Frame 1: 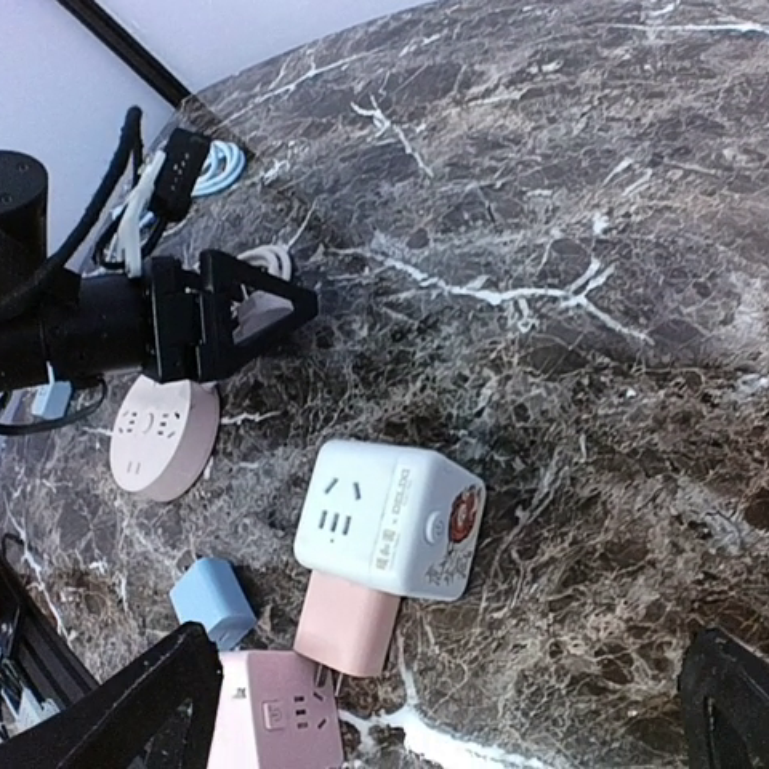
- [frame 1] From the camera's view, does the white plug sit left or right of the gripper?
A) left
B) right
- A
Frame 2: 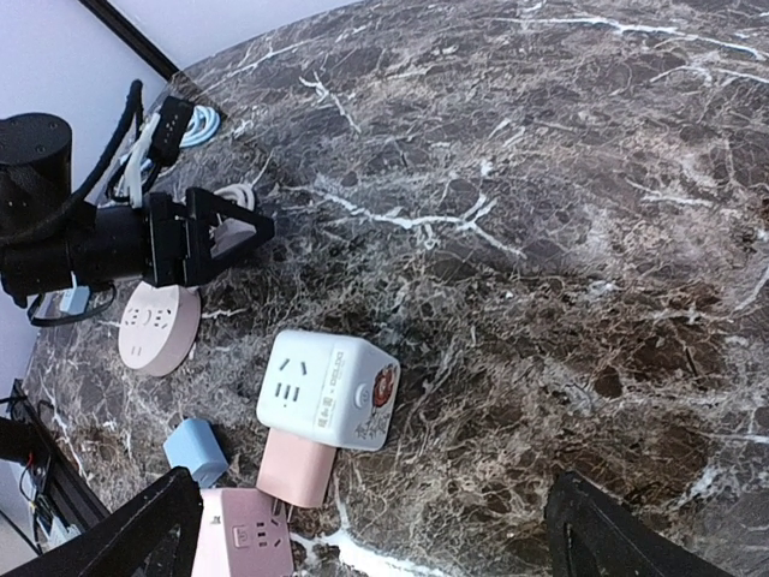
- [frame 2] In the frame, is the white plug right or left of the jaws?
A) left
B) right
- A
